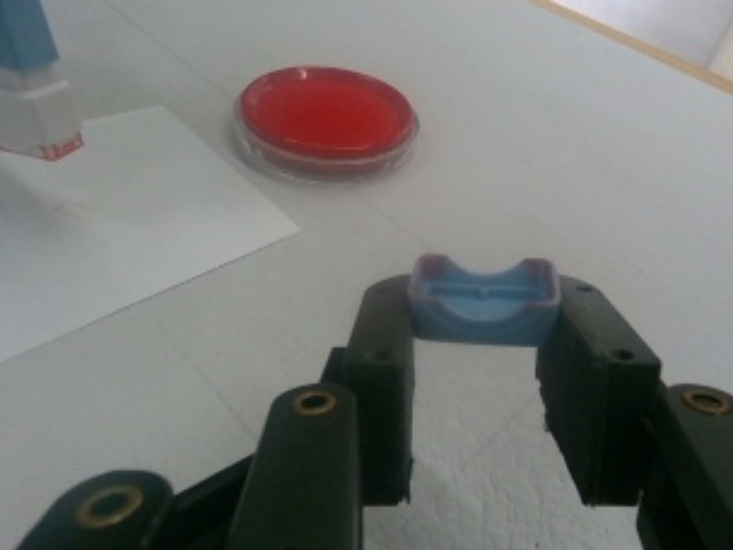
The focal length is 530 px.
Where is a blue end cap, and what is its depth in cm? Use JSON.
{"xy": [471, 307], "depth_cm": 8.1}
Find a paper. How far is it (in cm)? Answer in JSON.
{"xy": [56, 240], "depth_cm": 17.1}
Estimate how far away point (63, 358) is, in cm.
14.2
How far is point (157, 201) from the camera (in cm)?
19.2
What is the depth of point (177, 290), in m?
0.165
